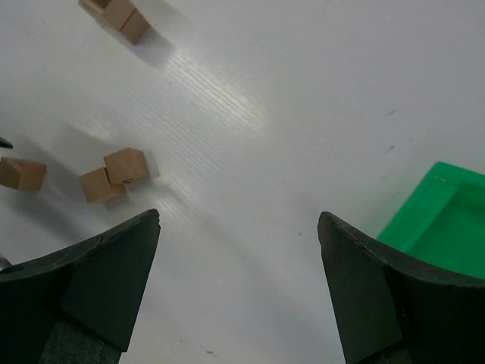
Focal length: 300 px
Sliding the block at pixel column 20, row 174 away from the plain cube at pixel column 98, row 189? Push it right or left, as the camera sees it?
left

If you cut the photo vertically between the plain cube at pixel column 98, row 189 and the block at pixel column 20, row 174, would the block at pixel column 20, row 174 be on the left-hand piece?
yes

